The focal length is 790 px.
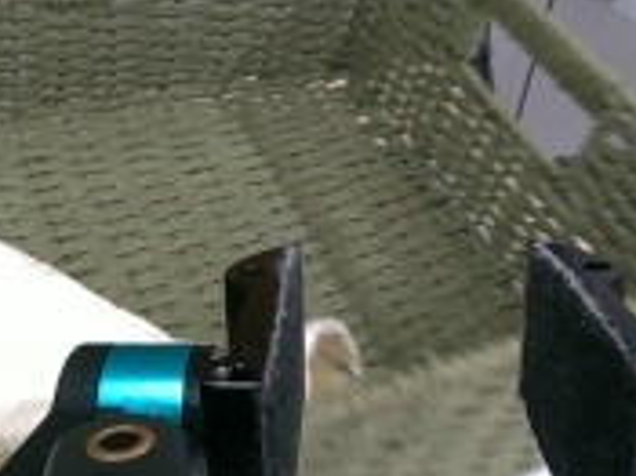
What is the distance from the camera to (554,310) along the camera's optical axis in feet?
0.35

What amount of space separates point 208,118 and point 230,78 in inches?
1.22

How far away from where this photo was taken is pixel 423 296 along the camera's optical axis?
1.171 ft

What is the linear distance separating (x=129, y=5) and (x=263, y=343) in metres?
0.32

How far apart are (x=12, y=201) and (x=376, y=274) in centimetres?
16.3

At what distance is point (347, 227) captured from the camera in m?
0.38

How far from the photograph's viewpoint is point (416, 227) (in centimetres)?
38.8

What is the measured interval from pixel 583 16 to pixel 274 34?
190.0cm

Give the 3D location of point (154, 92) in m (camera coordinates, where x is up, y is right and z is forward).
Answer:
(0.075, -0.084, 0.415)

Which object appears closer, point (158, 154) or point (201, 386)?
point (201, 386)

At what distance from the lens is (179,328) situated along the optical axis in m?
0.32

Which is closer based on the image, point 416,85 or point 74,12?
point 74,12

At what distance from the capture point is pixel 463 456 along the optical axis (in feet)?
0.81

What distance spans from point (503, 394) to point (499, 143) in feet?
0.55

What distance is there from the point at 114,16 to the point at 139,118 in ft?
0.17

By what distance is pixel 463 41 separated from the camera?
0.37 metres

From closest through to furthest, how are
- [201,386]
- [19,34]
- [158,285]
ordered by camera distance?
[201,386] < [158,285] < [19,34]

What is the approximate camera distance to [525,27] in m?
0.34

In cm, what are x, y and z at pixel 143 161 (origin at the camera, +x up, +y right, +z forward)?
(3.6, -8.3, 38.2)

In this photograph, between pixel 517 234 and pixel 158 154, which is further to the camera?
pixel 158 154

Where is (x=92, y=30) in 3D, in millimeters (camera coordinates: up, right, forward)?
(95, -104, 372)

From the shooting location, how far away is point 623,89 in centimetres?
29.8

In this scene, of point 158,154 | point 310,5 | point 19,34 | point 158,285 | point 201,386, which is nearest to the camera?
point 201,386
